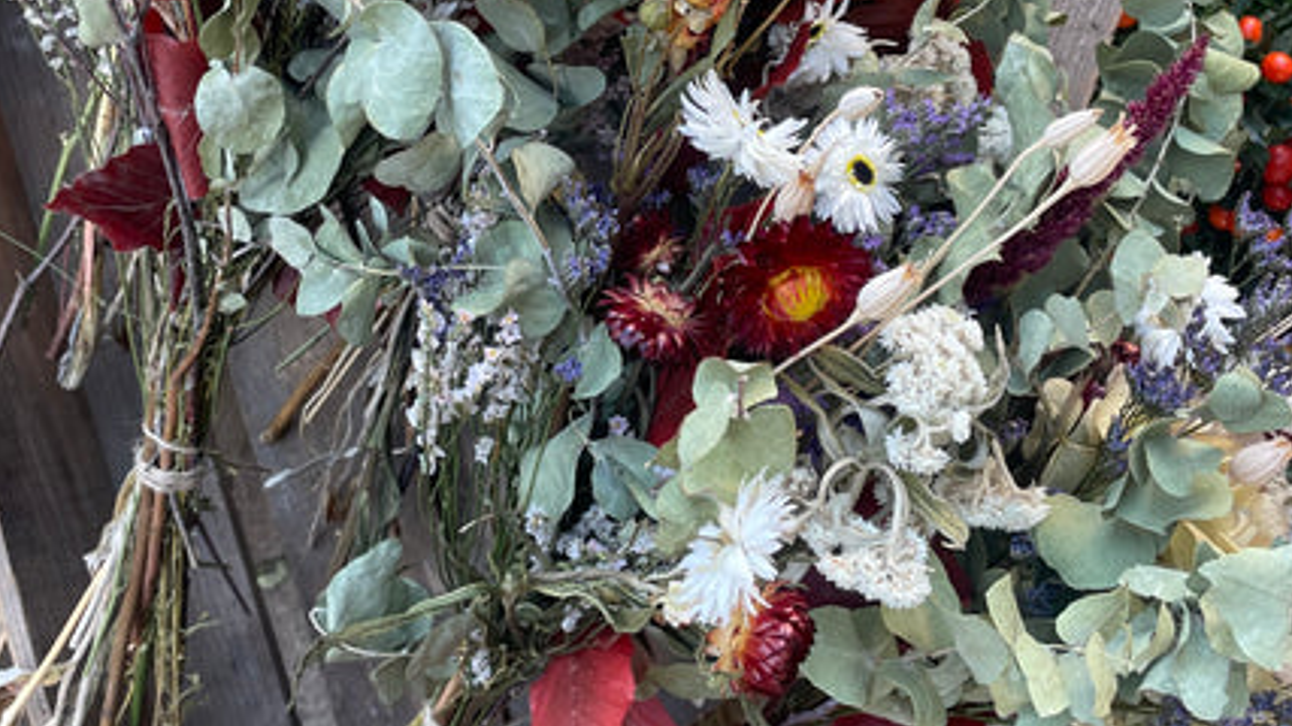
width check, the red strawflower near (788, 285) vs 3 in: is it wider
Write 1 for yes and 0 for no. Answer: 0
